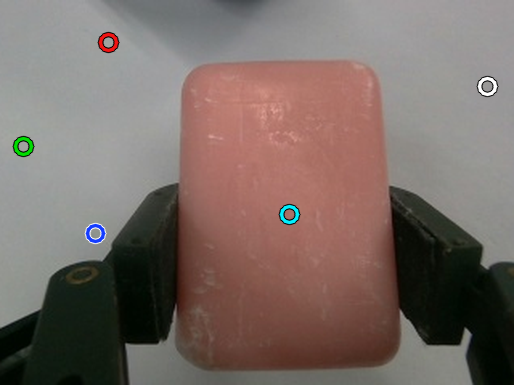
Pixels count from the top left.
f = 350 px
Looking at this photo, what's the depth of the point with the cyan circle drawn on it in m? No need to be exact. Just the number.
0.08

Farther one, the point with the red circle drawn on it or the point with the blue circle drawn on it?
point with the red circle drawn on it

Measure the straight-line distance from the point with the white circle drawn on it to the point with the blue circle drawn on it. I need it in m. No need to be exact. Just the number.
0.18

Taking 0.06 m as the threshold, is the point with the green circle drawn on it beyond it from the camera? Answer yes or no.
Yes.

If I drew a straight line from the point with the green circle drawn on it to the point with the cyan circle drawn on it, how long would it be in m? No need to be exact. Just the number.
0.13

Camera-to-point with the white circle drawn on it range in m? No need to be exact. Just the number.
0.16

